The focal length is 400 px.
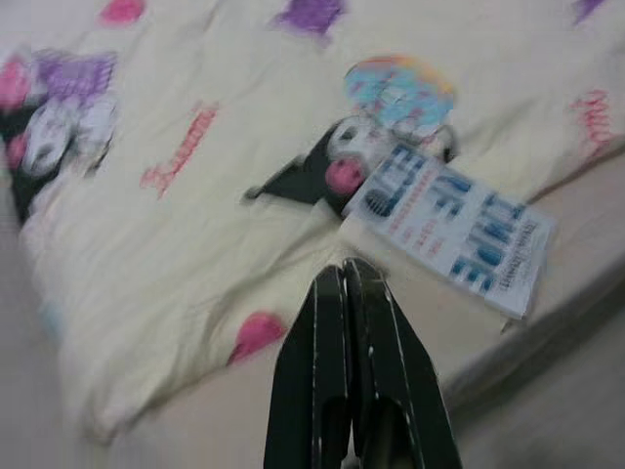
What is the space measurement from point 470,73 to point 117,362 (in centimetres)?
53.3

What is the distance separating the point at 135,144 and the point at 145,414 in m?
0.317

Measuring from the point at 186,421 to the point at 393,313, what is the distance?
394 mm

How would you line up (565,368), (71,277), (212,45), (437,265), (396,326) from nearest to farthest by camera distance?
(396,326) → (437,265) → (71,277) → (212,45) → (565,368)

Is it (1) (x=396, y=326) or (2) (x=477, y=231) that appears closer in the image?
(1) (x=396, y=326)

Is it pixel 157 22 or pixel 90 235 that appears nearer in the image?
pixel 90 235

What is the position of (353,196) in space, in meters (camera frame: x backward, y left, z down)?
(-0.453, -0.037, -0.047)

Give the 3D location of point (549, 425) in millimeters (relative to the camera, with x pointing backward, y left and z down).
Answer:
(-826, -467, 379)

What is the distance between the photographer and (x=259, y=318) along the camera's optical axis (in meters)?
0.416

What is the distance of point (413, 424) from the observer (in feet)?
0.209

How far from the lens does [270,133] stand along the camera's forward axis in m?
0.490

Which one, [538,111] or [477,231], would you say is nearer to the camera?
[477,231]

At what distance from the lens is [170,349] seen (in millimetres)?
398

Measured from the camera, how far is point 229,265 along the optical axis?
0.417 metres

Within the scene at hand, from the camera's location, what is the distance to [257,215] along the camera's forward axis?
43.7 centimetres

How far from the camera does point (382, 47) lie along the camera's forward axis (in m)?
0.549

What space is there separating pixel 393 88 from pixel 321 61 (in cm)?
10.7

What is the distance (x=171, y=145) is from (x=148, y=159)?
32 mm

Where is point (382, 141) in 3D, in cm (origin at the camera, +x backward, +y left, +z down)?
(-47.9, -7.4, -11.6)

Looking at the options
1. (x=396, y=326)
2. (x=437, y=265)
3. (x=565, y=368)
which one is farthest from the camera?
(x=565, y=368)

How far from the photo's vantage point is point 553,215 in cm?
46.6

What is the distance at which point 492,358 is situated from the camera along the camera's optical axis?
1.359ft

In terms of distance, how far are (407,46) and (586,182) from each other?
11.28 inches
